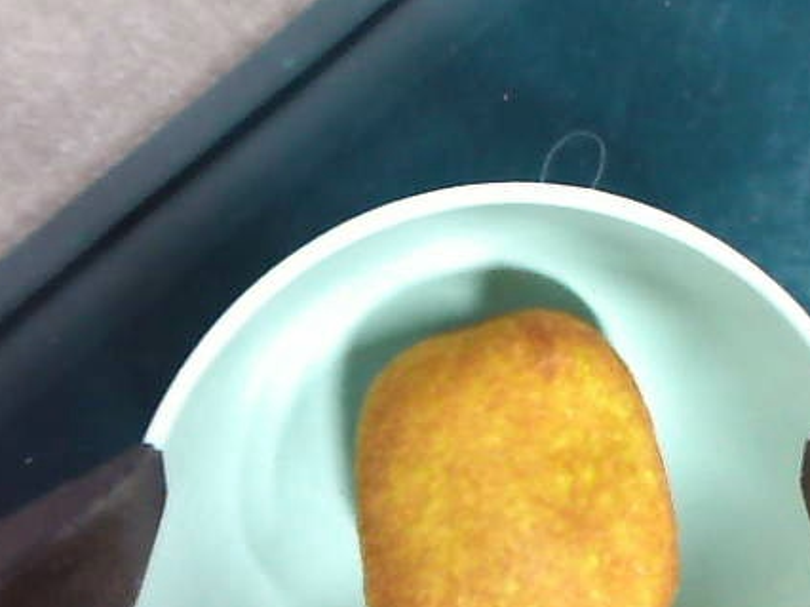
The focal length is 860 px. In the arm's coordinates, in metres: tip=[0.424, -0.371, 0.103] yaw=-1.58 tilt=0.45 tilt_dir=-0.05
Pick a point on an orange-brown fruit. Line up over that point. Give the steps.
Orange-brown fruit: pixel (518, 503)
Spot straight below the gripper: (491, 442)
Error right in the picture ~ 0.005 m
Error up in the picture ~ -0.010 m
Picture right, in the arm's axes = (cos(yaw), sin(yaw)) = (cos(-1.58), sin(-1.58)) = (-0.009, -1.000)
Picture up, in the arm's axes = (-sin(yaw), cos(yaw)) = (1.000, -0.009)
Move = error right * picture right + error up * picture up = 0.005 * (-0.009, -1.000) + (-0.010) * (1.000, -0.009) = (-0.010, -0.005) m
Goal = tip + move = (0.424, -0.371) + (-0.010, -0.005) = (0.414, -0.376) m
Length of the move = sqrt((-0.010)**2 + (-0.005)**2) = 0.011 m
Lined up before the move (within 0.02 m)? 0.011 < 0.02, so yes
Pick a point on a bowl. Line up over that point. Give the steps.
Bowl: pixel (246, 427)
Spot straight below the gripper: (491, 442)
Error right in the picture ~ -0.047 m
Error up in the picture ~ 0.001 m
Picture right, in the arm's axes = (cos(yaw), sin(yaw)) = (cos(-1.58), sin(-1.58)) = (-0.009, -1.000)
Picture up, in the arm's axes = (-sin(yaw), cos(yaw)) = (1.000, -0.009)
Move = error right * picture right + error up * picture up = -0.047 * (-0.009, -1.000) + 0.001 * (1.000, -0.009) = (0.001, 0.047) m
Goal = tip + move = (0.424, -0.371) + (0.001, 0.047) = (0.425, -0.324) m
Length of the move = sqrt(0.001**2 + 0.047**2) = 0.047 m
Lined up before the move (within 0.02 m)? 0.047 >= 0.02, so no
